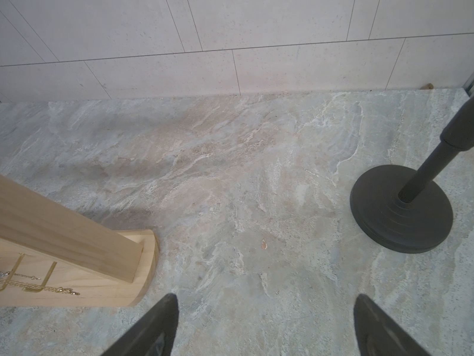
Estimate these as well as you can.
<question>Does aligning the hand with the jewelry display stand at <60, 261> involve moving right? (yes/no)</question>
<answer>No</answer>
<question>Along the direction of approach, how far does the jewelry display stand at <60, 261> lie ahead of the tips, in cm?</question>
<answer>About 6.3 cm.</answer>
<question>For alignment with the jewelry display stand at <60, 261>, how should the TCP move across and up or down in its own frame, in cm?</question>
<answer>Left 17.5 cm, down 4.0 cm.</answer>
